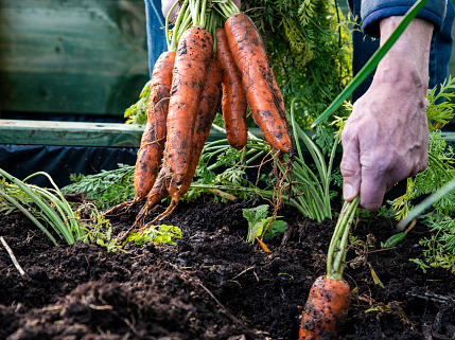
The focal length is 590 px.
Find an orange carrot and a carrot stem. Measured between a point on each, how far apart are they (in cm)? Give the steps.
Orange carrot: at (185, 102), depth ~ 62.8 cm
Carrot stem: at (340, 240), depth ~ 53.4 cm
Gap in the image plane ~ 20.8 cm
Depth gap = 62.8 - 53.4 = 9.4 cm
Total distance = sqrt(gap in the image plane**2 + depth gap**2) = sqrt(20.8**2 + 9.4**2) = 22.8 cm
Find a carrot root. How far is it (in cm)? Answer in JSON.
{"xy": [154, 126], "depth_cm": 65.5}
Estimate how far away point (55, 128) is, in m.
0.840
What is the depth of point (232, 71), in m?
0.691
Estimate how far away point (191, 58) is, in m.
0.630
